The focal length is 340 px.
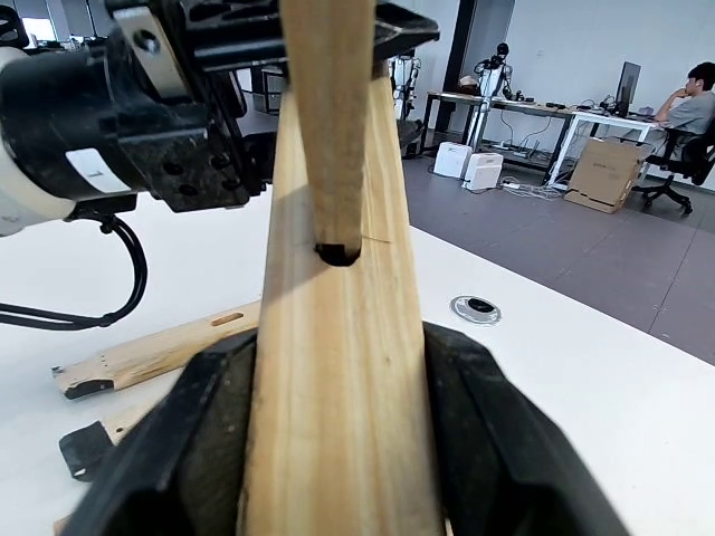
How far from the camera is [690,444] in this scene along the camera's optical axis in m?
0.26

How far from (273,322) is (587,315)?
0.42 metres

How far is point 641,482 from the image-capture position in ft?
0.78

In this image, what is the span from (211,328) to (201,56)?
9.48 inches

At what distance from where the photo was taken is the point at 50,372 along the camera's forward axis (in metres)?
0.28

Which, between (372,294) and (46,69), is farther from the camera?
(46,69)

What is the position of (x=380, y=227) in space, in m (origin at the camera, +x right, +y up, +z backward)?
(0.008, 0.019, -0.094)

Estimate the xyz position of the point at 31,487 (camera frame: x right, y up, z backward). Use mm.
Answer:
(-202, -120, -207)

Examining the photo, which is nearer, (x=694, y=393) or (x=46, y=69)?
(x=46, y=69)

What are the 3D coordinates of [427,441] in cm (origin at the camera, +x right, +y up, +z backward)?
(1.6, -3.1, -7.1)

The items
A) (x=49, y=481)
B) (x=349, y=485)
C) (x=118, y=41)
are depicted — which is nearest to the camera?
(x=349, y=485)

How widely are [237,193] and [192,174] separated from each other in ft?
0.06

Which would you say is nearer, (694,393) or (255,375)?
(255,375)

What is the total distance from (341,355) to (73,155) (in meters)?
0.14

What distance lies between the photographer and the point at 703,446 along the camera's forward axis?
262 millimetres

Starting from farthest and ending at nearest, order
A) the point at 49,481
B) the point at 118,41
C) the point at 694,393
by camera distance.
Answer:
the point at 694,393 > the point at 49,481 > the point at 118,41

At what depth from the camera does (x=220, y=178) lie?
0.450 ft

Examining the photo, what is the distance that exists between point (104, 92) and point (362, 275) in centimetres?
12.3

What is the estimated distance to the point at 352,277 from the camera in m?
0.09

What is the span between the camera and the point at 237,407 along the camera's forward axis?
2.75 inches

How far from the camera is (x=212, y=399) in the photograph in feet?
0.20

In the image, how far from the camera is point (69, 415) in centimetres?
24.7
